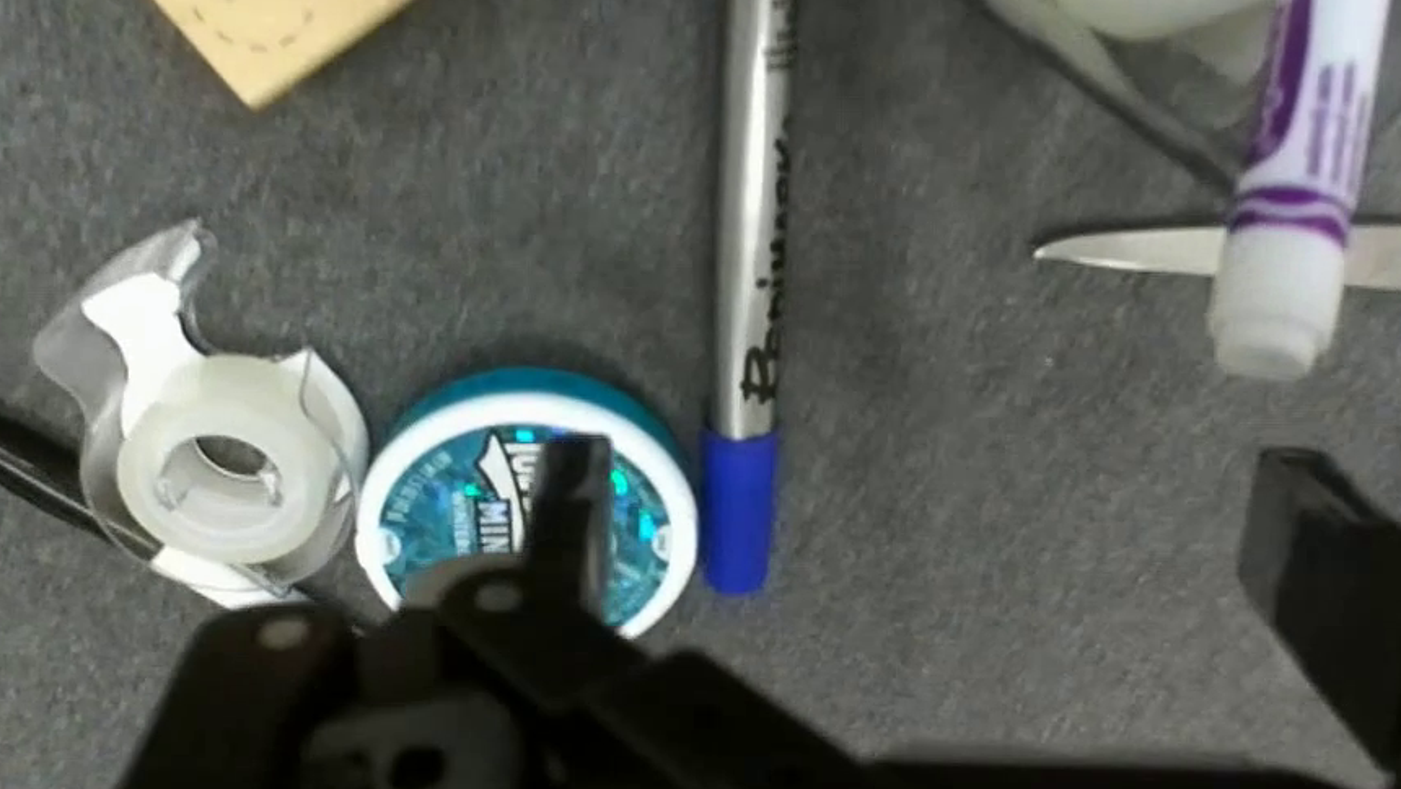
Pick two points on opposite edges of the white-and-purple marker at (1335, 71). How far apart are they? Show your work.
True span ≈ 1.3 cm
Endpoints: (1270, 60), (1377, 79)
Span in pixels = √((1377 − 1270)² + (79 − 60)²) = 109 px
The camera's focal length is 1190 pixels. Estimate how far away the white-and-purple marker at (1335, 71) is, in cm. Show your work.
Depth = focal length × true span / span in pixels = 1190 × 1.3 / 109 = 14.2 cm
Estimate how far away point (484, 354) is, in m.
0.27
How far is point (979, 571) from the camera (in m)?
0.31
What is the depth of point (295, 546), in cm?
27.6
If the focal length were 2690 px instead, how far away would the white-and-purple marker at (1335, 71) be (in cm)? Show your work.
Depth = focal length × true span / span in pixels = 2690 × 1.3 / 109 = 32.1 cm
